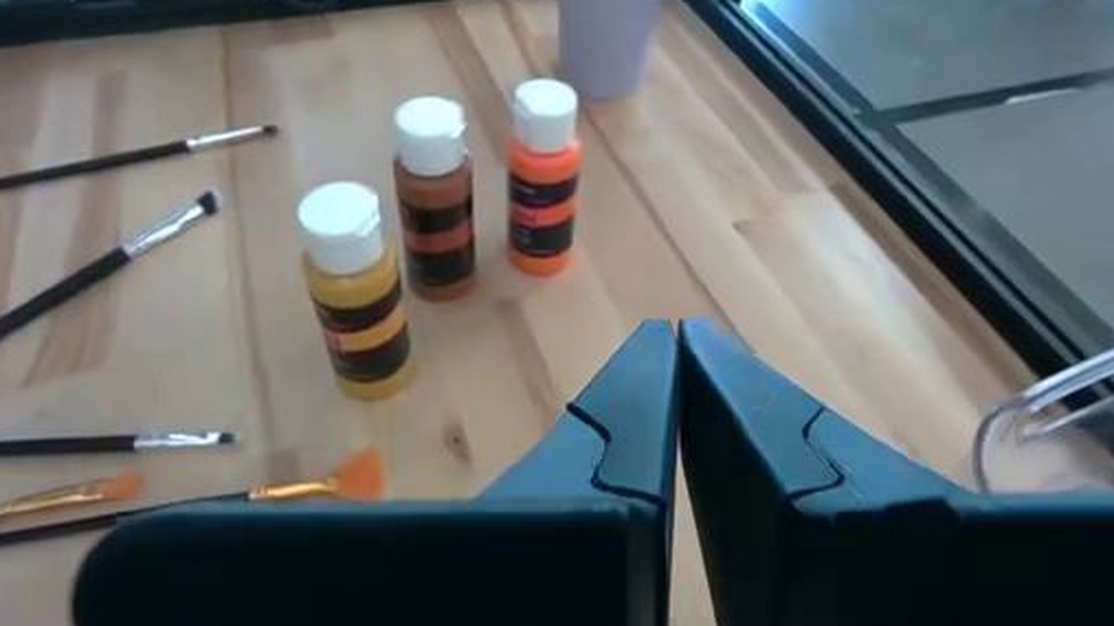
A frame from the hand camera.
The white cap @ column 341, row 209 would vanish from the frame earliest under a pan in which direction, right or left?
Right.

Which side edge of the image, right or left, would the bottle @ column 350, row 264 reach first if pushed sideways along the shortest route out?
Left.

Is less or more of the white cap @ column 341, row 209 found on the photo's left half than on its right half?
More.

